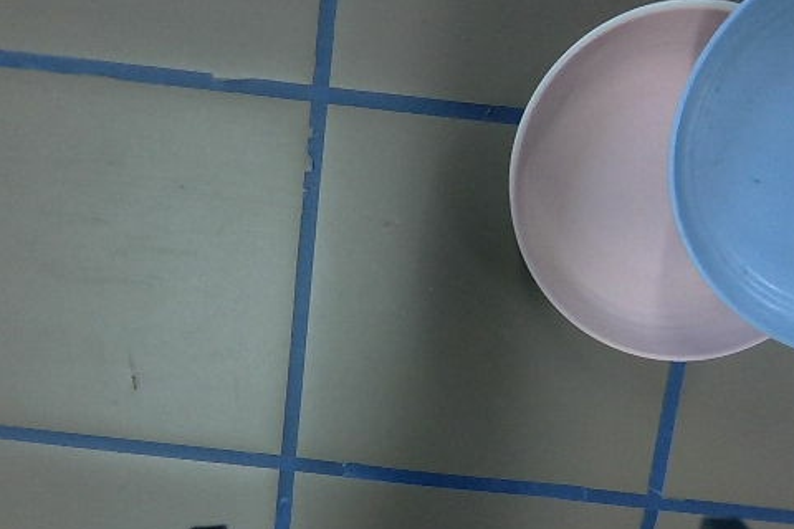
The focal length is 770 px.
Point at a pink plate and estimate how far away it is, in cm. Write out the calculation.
Position in the image: (606, 257)
Opposite edges: (615, 16), (644, 356)
Apparent size = √((644 − 615)² + (356 − 16)²) = 341 px
Physical size ≈ 19.7 cm
Distance from the camera = focal length × physical size / apparent size = 770 × 19.7 / 341 = 44.5 cm
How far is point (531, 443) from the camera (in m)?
0.504
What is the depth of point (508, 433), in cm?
50.3
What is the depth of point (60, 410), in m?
0.505
